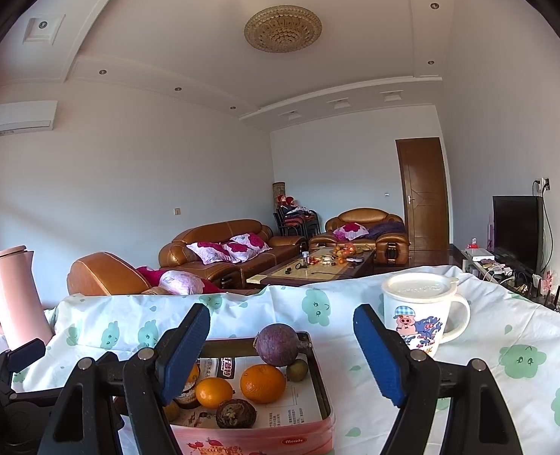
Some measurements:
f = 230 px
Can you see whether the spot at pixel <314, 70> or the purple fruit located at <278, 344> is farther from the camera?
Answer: the spot at pixel <314, 70>
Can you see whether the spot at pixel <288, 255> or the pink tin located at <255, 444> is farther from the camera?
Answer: the spot at pixel <288, 255>
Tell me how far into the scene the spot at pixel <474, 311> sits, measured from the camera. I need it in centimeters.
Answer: 22.9 cm
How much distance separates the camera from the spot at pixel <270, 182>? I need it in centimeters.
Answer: 482.9 cm
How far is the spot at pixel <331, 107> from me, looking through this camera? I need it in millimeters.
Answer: 3885 mm
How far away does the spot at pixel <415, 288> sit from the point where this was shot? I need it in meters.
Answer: 0.244 m
